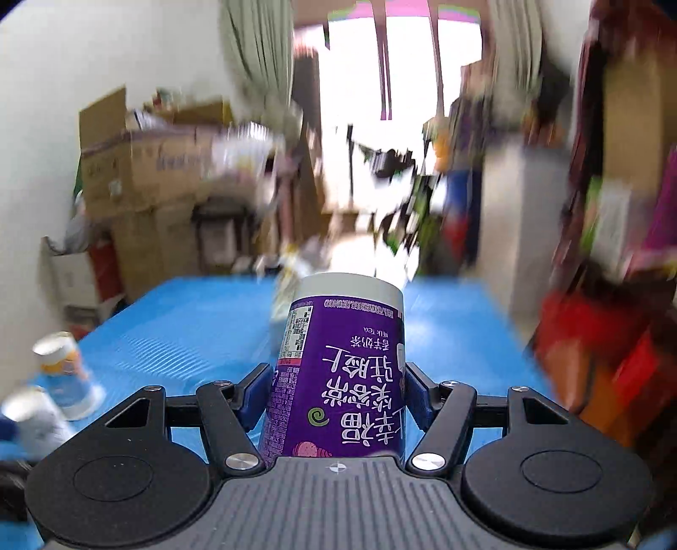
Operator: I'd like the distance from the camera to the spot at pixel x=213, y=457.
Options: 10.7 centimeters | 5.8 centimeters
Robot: 5.8 centimeters
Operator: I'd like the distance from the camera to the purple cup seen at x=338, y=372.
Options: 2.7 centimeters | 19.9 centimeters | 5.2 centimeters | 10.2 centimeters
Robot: 10.2 centimeters
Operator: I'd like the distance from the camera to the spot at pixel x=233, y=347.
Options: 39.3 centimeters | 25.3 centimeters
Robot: 39.3 centimeters
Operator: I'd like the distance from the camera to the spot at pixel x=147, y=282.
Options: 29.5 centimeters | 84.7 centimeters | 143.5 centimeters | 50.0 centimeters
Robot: 84.7 centimeters
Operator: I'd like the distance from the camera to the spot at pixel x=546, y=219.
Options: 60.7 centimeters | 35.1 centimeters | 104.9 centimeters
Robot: 104.9 centimeters
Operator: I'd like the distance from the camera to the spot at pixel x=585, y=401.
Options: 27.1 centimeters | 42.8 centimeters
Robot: 42.8 centimeters
